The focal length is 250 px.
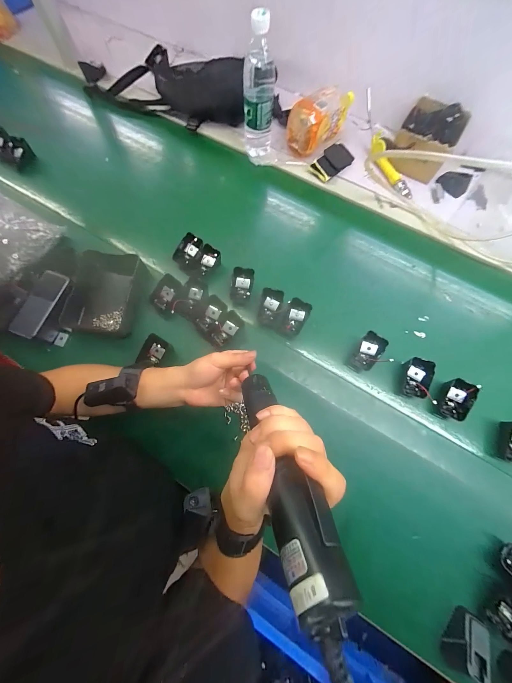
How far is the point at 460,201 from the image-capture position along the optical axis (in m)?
0.602

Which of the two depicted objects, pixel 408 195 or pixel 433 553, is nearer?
pixel 433 553

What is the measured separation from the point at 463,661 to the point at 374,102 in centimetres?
116.9

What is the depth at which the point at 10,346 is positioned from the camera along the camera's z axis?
0.459m

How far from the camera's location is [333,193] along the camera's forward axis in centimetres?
61.1

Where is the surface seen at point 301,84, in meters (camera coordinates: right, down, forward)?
(0.131, -0.746, 0.725)

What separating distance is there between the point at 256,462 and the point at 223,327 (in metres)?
0.317

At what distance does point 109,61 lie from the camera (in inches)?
34.89

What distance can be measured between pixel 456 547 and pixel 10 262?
930mm

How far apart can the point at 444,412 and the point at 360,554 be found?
10.88 inches

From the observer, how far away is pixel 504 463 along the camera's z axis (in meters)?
0.427

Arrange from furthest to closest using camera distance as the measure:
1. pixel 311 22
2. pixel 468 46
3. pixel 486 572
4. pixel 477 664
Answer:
1. pixel 311 22
2. pixel 468 46
3. pixel 486 572
4. pixel 477 664

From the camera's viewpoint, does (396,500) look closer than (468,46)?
Yes

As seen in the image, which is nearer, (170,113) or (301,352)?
(301,352)

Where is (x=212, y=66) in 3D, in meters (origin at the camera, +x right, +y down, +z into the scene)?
(-0.116, -0.732, 0.665)

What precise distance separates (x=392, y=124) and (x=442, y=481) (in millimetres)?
905

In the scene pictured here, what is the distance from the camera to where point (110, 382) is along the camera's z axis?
322 millimetres

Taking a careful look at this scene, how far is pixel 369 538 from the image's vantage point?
0.398 m

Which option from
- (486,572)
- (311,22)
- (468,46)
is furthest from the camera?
(311,22)

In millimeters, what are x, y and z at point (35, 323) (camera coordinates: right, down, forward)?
(-391, -33, 443)

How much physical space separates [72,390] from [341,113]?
2.708 feet

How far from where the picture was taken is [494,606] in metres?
0.360

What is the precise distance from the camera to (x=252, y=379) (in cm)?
28.4
